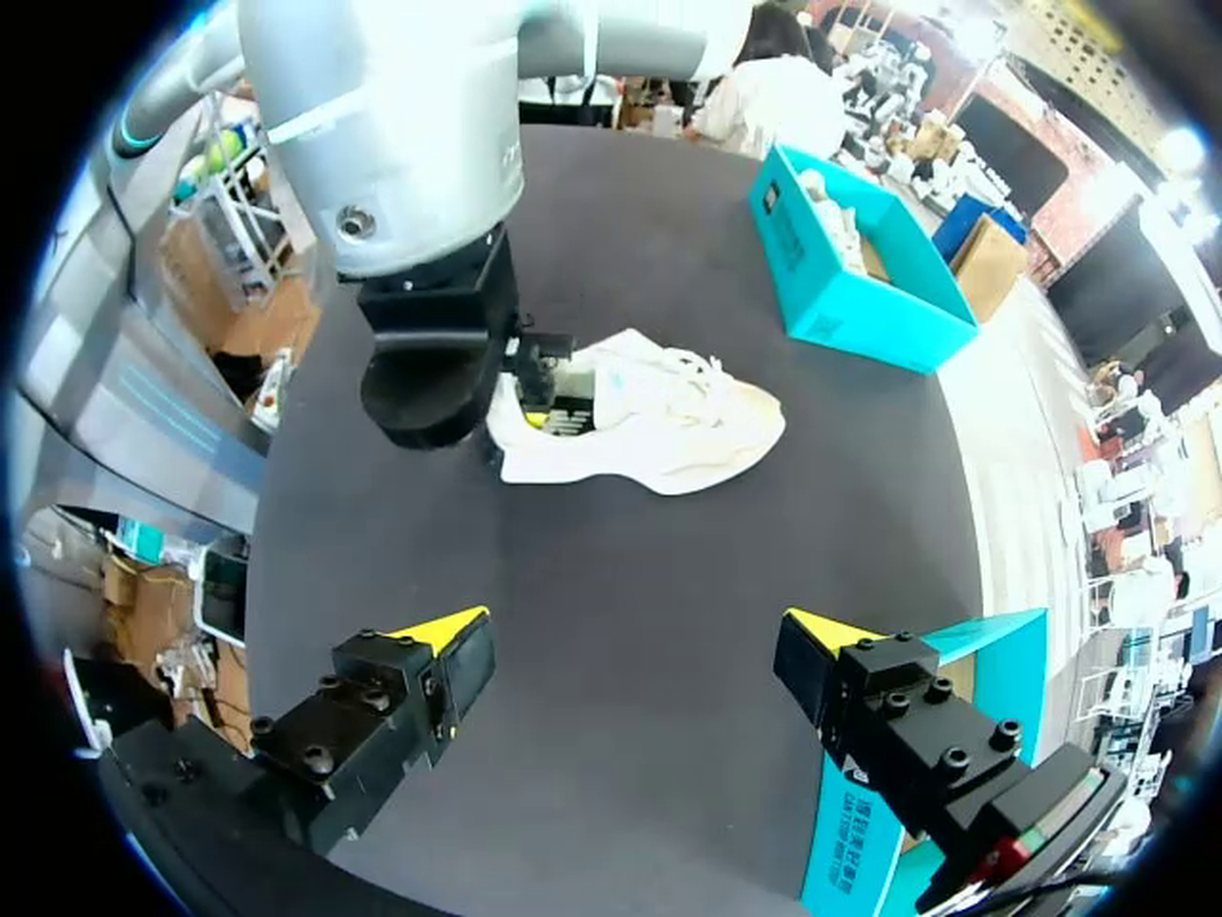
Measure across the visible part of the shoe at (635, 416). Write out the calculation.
Actual size ≈ 12.5 cm
Opposite edges: (631, 478), (642, 335)
Apparent size = √((642 - 631)² + (478 - 335)²) = 143 px
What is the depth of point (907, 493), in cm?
45.4
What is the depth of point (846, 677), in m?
0.071
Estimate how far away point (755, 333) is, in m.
0.490
